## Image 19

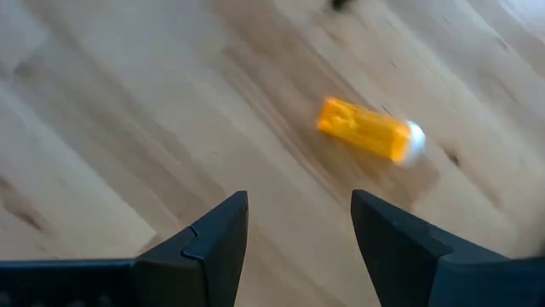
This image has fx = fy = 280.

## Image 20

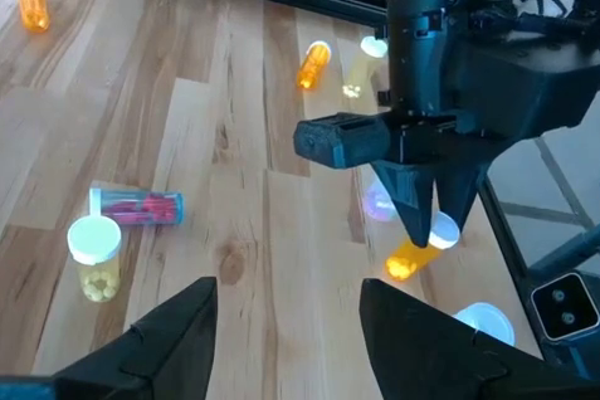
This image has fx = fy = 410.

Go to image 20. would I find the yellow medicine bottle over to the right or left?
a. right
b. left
b.

